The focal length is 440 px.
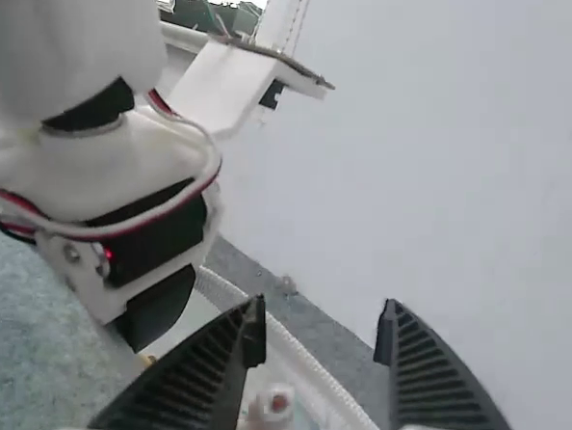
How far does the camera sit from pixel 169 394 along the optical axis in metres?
0.086

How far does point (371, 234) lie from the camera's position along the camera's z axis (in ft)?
1.457

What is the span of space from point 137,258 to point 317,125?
1.227 feet

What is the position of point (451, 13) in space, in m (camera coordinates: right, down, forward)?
(0.151, -0.185, 0.402)

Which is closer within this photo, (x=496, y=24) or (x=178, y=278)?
(x=178, y=278)

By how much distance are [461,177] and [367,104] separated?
0.406 ft

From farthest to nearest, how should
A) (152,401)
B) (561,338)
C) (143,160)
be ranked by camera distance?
1. (561,338)
2. (143,160)
3. (152,401)

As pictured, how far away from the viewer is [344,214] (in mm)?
464

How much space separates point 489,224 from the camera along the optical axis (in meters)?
0.372

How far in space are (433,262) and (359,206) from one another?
94 millimetres

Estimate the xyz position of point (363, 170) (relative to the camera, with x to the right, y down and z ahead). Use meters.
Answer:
(0.080, -0.046, 0.449)

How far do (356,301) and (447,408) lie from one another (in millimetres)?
378

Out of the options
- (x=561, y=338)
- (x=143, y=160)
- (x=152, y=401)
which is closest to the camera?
(x=152, y=401)

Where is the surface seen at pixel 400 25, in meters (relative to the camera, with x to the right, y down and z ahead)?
(0.112, -0.186, 0.431)

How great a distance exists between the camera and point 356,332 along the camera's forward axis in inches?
17.92

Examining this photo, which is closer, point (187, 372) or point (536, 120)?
point (187, 372)

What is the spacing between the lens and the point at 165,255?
14.4 centimetres

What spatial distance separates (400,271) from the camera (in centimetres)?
42.5

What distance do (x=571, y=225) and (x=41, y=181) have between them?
1.157ft

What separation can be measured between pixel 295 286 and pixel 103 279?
1.261ft

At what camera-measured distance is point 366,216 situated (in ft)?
1.466

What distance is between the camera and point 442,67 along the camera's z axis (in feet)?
1.324
